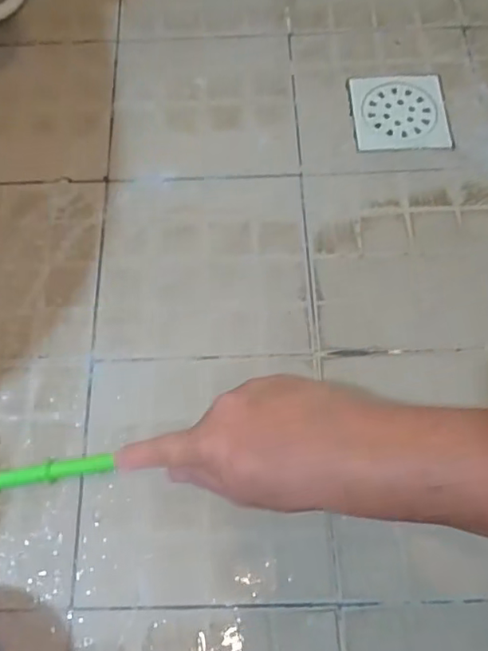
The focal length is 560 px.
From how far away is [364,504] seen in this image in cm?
28.7

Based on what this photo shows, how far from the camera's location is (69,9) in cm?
68.3

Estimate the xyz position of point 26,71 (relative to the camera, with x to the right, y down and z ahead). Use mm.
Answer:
(-252, -293, 649)

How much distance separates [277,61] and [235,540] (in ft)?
1.713

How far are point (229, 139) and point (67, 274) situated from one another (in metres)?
0.224

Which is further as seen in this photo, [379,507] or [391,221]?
[391,221]

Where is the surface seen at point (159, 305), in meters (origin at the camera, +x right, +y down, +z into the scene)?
(-0.079, -0.019, 0.512)

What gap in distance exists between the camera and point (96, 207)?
56.5 cm

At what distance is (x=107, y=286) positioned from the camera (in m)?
0.524

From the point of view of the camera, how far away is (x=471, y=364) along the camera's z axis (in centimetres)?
47.8

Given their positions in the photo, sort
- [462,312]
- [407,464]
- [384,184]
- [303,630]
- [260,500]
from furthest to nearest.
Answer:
[384,184] > [462,312] > [303,630] > [260,500] > [407,464]

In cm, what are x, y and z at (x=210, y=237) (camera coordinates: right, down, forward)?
(-3.2, -8.5, 54.1)

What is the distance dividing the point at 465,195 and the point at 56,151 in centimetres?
42.9

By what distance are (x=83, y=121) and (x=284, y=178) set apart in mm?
233

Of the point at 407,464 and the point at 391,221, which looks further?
the point at 391,221

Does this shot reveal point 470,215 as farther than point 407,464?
Yes

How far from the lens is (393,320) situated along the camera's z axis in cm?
50.8

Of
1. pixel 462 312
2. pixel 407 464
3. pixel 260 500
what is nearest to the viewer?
pixel 407 464

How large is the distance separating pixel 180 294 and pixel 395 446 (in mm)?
287

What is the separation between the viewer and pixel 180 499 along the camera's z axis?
0.436 meters

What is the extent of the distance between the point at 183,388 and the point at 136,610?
0.583 feet

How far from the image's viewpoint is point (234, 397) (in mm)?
328

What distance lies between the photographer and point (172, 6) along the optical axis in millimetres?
689
